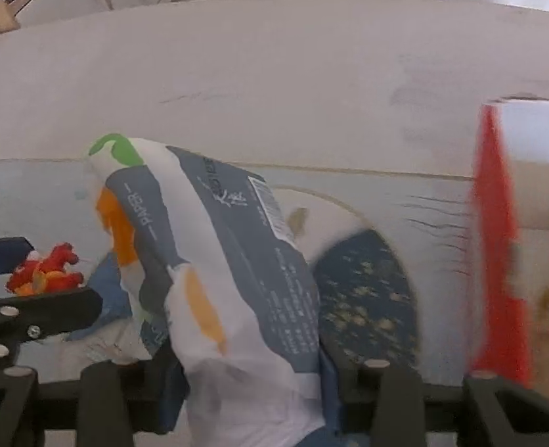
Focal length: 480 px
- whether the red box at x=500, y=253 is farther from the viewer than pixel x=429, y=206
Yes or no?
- no
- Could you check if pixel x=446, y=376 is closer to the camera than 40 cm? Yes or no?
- yes
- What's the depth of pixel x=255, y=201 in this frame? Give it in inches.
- ~5.5 in
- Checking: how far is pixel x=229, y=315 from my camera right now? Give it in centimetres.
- ~11.1 cm
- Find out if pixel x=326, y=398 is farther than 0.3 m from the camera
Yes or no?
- no
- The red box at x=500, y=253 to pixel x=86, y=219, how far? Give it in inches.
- ~12.8 in
